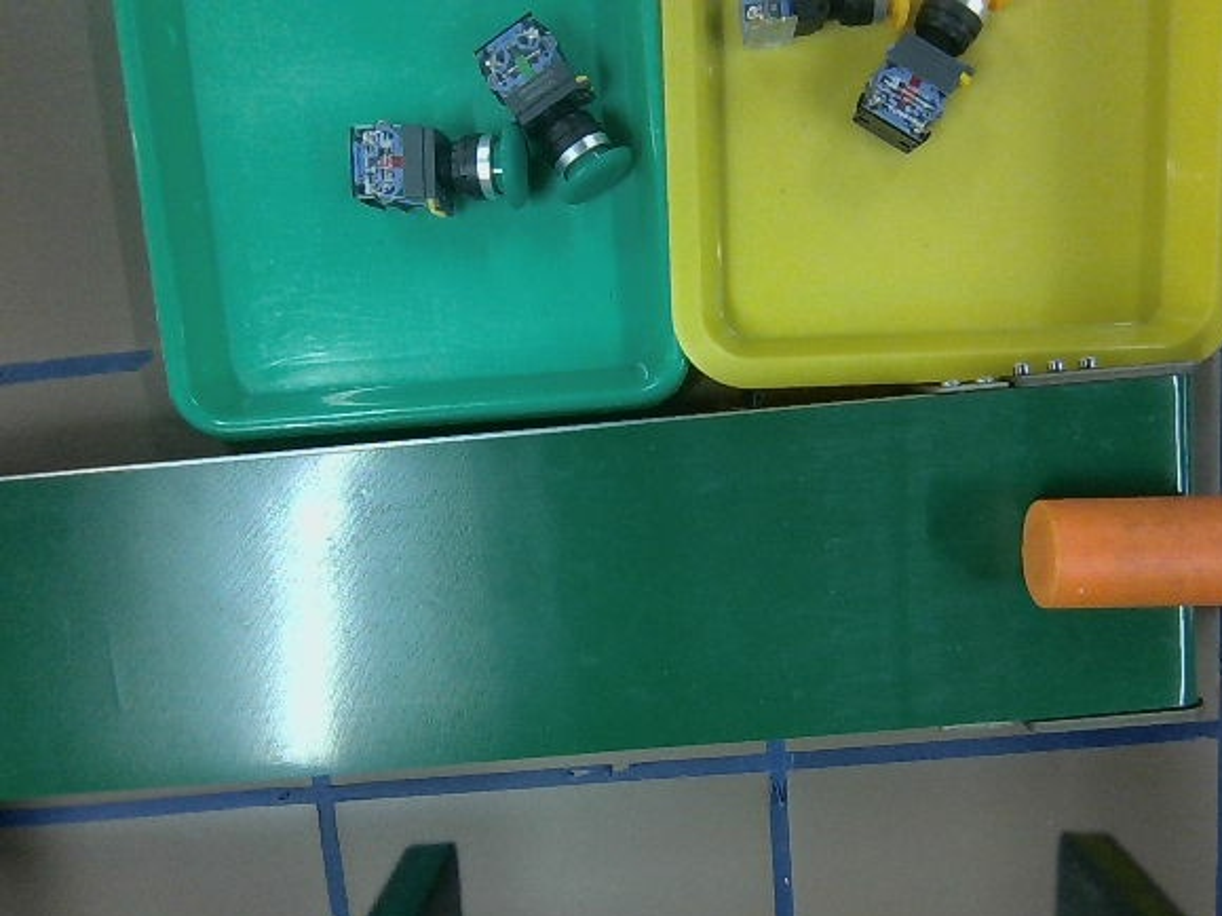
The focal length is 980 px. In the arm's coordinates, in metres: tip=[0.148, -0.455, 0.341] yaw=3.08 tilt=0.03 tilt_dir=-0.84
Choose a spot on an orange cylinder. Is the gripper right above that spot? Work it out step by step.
Orange cylinder: pixel (1151, 549)
Going straight down, the gripper lands at: (722, 581)
Error right in the image ≈ 0.173 m
Error up in the image ≈ 0.016 m
Image right, in the arm's axes = (cos(yaw), sin(yaw)) = (cos(3.08), sin(3.08)) = (-0.998, 0.062)
Image up, in the arm's axes = (-sin(yaw), cos(yaw)) = (-0.062, -0.998)
Move = error right · image right + error up · image up = 0.173 · (-0.998, 0.062) + 0.016 · (-0.062, -0.998) = (-0.174, -0.005) m
Target = tip + move = (0.148, -0.455) + (-0.174, -0.005) = (-0.026, -0.460) m
Length of the move = √((-0.174)² + (-0.005)²) = 0.174 m
Lined up (within 0.02 m)? 0.174 ≥ 0.02, so no
